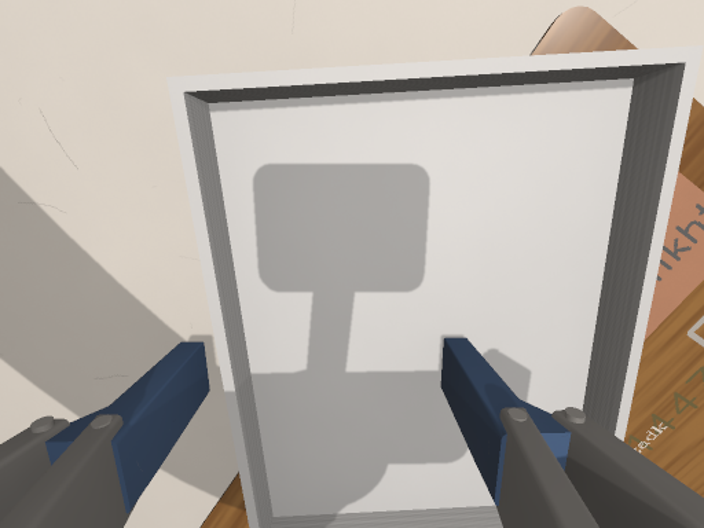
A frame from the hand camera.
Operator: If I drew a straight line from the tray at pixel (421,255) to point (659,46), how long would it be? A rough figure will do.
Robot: 11 centimeters
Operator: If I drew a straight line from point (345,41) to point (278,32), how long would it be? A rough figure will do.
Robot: 2 centimeters
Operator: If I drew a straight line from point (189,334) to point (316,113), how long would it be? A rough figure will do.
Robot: 11 centimeters
